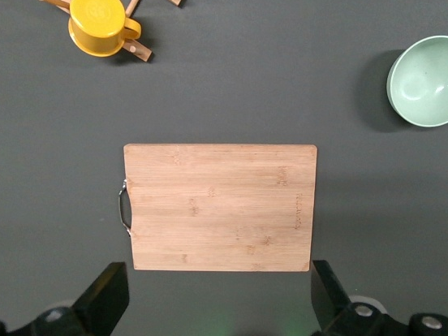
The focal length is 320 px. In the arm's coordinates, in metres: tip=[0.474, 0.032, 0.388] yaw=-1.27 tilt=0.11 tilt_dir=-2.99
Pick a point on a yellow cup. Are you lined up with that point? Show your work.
Yellow cup: at (100, 25)
Going straight down, the gripper lands at: (237, 154)
Error right in the image ≈ -0.174 m
Error up in the image ≈ 0.192 m
Image right, in the arm's axes = (cos(yaw), sin(yaw)) = (cos(-1.27), sin(-1.27)) = (0.296, -0.955)
Image up, in the arm's axes = (-sin(yaw), cos(yaw)) = (0.955, 0.296)
Move = error right · image right + error up · image up = -0.174 · (0.296, -0.955) + 0.192 · (0.955, 0.296) = (0.132, 0.223) m
Target = tip + move = (0.474, 0.032) + (0.132, 0.223) = (0.606, 0.255) m
Length of the move = √(0.132² + 0.223²) = 0.259 m
Lined up (within 0.02 m)? 0.259 ≥ 0.02, so no
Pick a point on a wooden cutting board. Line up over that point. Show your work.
Wooden cutting board: at (217, 207)
Going straight down, the gripper lands at: (237, 154)
Error right in the image ≈ -0.039 m
Error up in the image ≈ -0.097 m
Image right, in the arm's axes = (cos(yaw), sin(yaw)) = (cos(-1.27), sin(-1.27)) = (0.296, -0.955)
Image up, in the arm's axes = (-sin(yaw), cos(yaw)) = (0.955, 0.296)
Move = error right · image right + error up · image up = -0.039 · (0.296, -0.955) + (-0.097) · (0.955, 0.296) = (-0.104, 0.009) m
Target = tip + move = (0.474, 0.032) + (-0.104, 0.009) = (0.370, 0.041) m
Length of the move = √((-0.104)² + 0.009²) = 0.104 m
Lined up before the move (within 0.02 m)? 0.104 ≥ 0.02, so no
